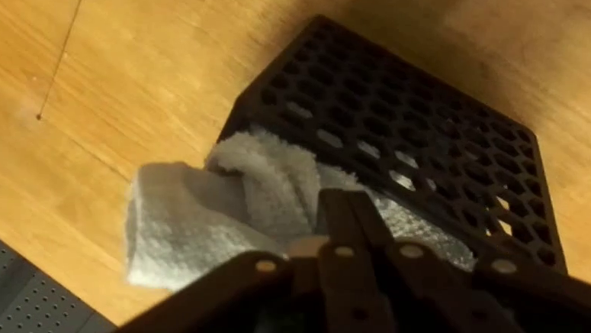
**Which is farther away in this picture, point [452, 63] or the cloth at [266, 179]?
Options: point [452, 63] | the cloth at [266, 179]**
point [452, 63]

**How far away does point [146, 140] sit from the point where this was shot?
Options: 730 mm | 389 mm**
389 mm

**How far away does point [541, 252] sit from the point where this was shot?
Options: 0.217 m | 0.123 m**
0.217 m

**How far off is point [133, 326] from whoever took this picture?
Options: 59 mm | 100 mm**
100 mm

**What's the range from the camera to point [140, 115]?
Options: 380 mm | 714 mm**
380 mm

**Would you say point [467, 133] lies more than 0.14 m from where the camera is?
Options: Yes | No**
Yes

